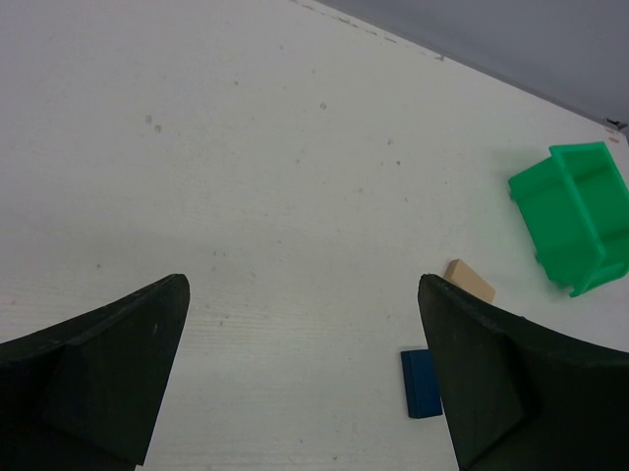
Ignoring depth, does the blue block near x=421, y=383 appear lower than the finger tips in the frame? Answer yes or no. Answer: Yes.
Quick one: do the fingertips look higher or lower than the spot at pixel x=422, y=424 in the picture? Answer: Higher.
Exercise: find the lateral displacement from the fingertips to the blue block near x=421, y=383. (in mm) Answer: 101 mm right.
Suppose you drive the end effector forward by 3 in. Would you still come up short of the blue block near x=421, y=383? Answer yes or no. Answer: No.
